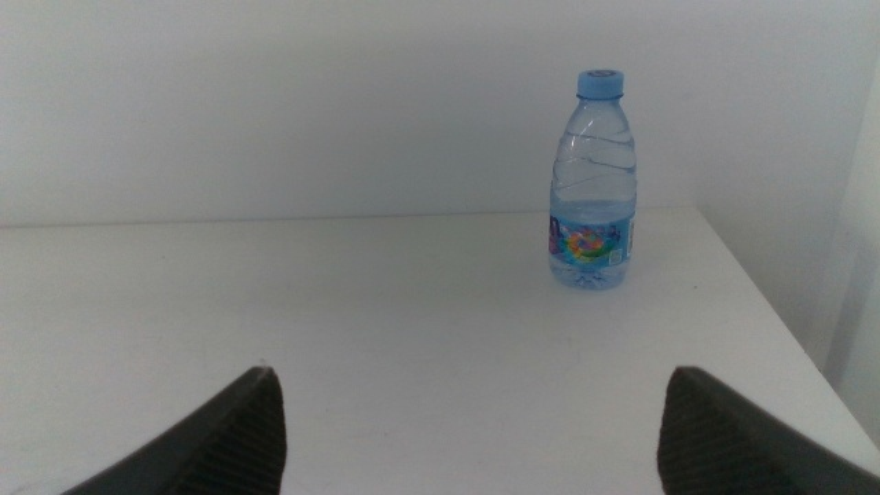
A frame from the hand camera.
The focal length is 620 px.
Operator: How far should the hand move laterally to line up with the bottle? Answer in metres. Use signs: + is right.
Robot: +0.103
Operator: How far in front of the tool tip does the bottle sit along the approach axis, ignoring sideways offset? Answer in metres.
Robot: 0.342
